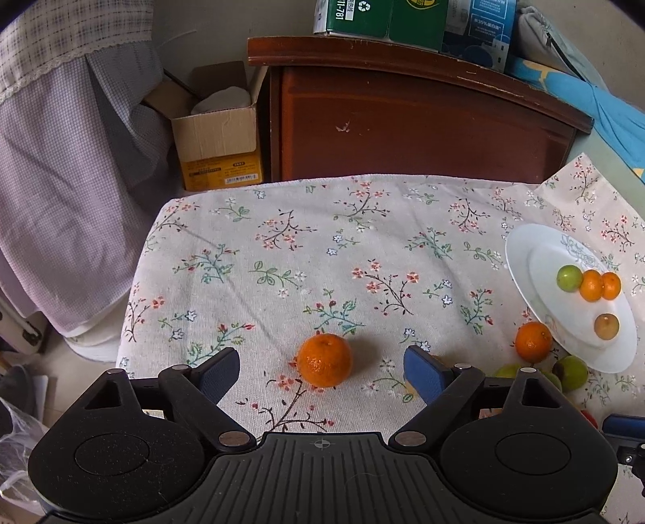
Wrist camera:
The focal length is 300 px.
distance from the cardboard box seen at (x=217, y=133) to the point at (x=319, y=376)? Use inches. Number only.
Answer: 14.5
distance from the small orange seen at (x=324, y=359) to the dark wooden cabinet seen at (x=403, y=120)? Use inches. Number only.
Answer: 10.4
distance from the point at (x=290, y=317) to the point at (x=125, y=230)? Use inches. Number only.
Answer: 12.5
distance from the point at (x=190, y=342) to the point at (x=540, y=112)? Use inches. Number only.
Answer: 18.1
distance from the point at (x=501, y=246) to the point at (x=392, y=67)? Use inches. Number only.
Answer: 8.5
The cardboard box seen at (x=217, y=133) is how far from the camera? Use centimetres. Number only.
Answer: 37.7
